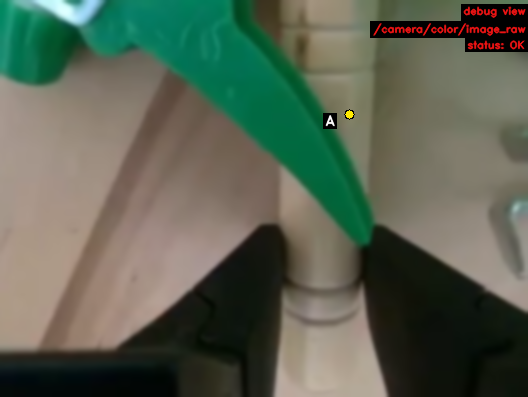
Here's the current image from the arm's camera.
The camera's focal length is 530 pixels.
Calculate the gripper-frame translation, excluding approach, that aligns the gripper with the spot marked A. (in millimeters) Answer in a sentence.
To center the spot marked A on the tool axis, the gripper moves 3 mm right and 32 mm up.
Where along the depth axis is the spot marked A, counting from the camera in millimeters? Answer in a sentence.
Measured from the camera, the spot marked A is 93 mm away.
